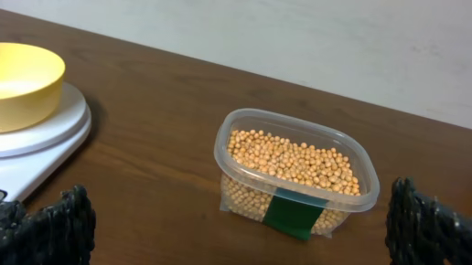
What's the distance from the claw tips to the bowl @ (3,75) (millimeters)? 354 millimetres
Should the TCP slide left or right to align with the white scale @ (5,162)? left
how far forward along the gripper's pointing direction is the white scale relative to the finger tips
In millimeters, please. 154 millimetres
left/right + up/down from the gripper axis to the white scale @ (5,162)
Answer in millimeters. left by 214 millimetres, then down by 85 millimetres
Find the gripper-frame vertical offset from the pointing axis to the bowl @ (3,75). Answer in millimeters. down by 28 millimetres
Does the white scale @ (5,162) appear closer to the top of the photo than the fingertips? yes
